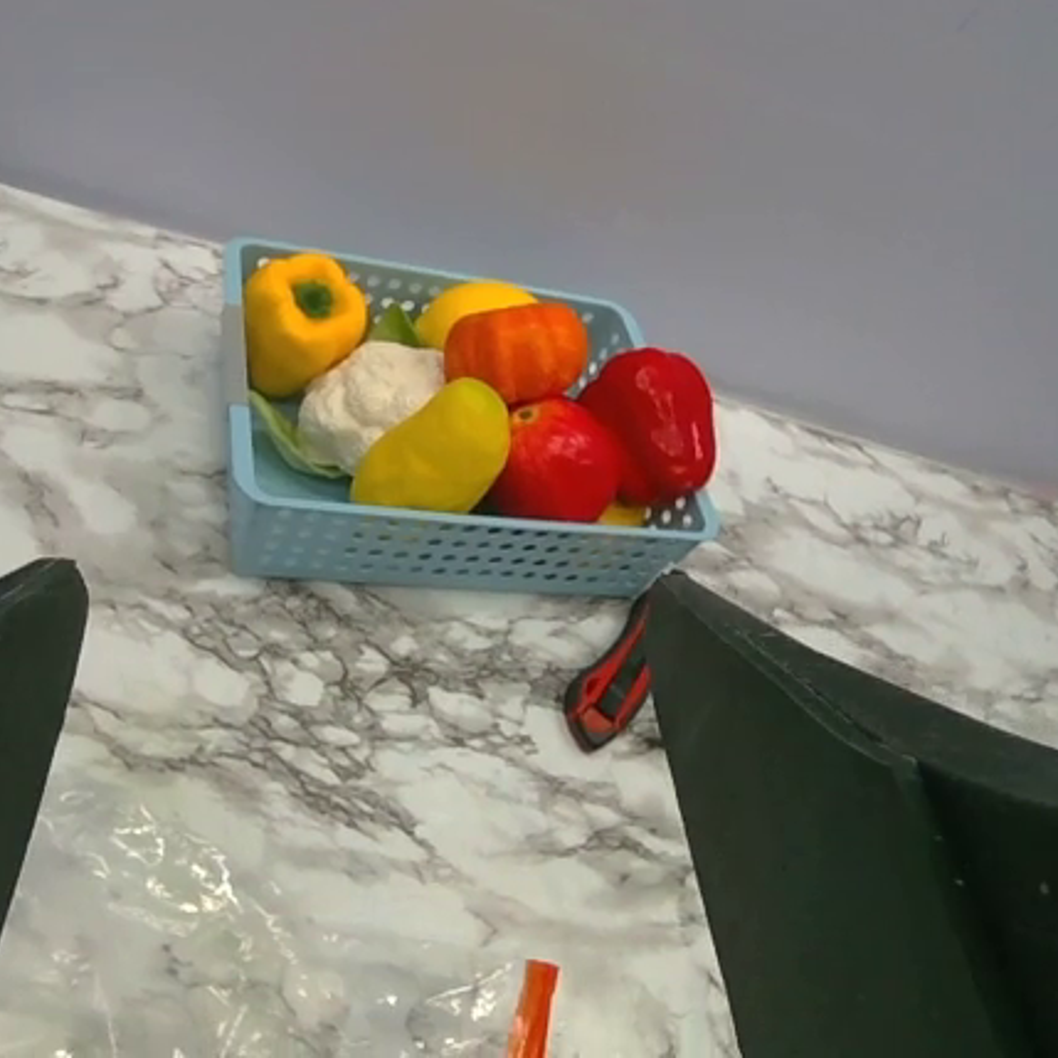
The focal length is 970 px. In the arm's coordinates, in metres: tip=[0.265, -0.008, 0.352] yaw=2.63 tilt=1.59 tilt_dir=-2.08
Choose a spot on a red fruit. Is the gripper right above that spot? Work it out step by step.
Red fruit: pixel (563, 467)
Where the gripper would land: (113, 1045)
Gap right in the image ≈ 0.184 m
Gap up in the image ≈ 0.277 m
Image right, in the arm's axes = (cos(yaw), sin(yaw)) = (cos(2.63), sin(2.63)) = (-0.872, 0.490)
Image up, in the arm's axes = (-sin(yaw), cos(yaw)) = (-0.490, -0.872)
Move = gap right · image right + gap up · image up = 0.184 · (-0.872, 0.490) + 0.277 · (-0.490, -0.872) = (-0.296, -0.151) m
Target = tip + move = (0.265, -0.008) + (-0.296, -0.151) = (-0.031, -0.159) m
Distance to move = √((-0.296)² + (-0.151)²) = 0.332 m
Lined up (within 0.02 m)? 0.332 ≥ 0.02, so no
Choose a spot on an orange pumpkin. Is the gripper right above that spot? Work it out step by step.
Orange pumpkin: pixel (529, 353)
Where the gripper would land: (113, 1045)
Gap right in the image ≈ 0.153 m
Gap up in the image ≈ 0.326 m
Image right, in the arm's axes = (cos(yaw), sin(yaw)) = (cos(2.63), sin(2.63)) = (-0.872, 0.490)
Image up, in the arm's axes = (-sin(yaw), cos(yaw)) = (-0.490, -0.872)
Move = gap right · image right + gap up · image up = 0.153 · (-0.872, 0.490) + 0.326 · (-0.490, -0.872) = (-0.293, -0.209) m
Target = tip + move = (0.265, -0.008) + (-0.293, -0.209) = (-0.028, -0.217) m
Distance to move = √((-0.293)² + (-0.209)²) = 0.360 m
Lined up (within 0.02 m)? 0.360 ≥ 0.02, so no
